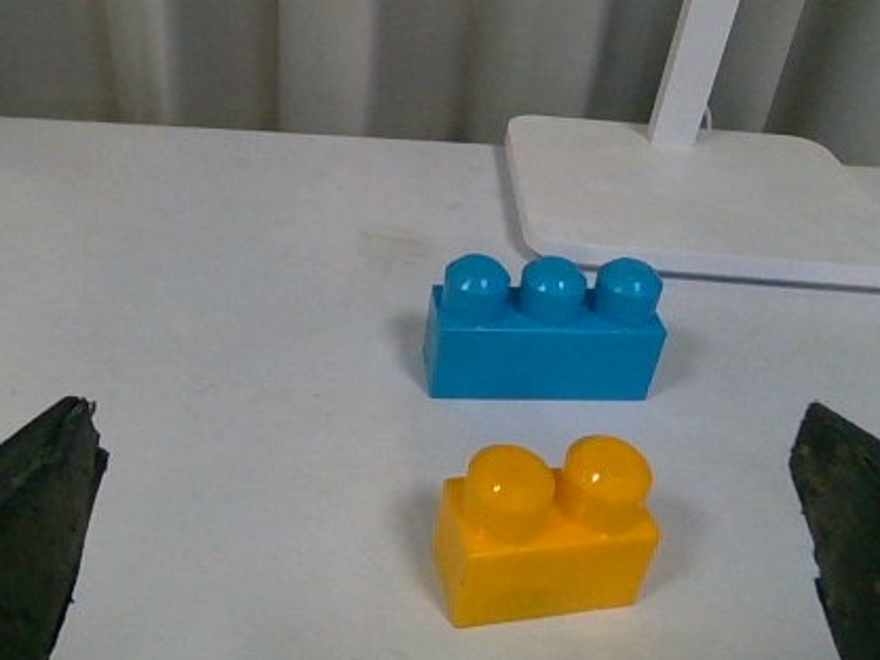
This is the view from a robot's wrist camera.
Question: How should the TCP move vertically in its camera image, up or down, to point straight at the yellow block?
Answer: The gripper should go down.

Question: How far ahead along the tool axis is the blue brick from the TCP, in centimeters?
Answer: Roughly 21.0 cm ahead of the tips.

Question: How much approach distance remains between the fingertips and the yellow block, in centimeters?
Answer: Roughly 10.3 cm ahead of the tips.

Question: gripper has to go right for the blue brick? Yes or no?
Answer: Yes.

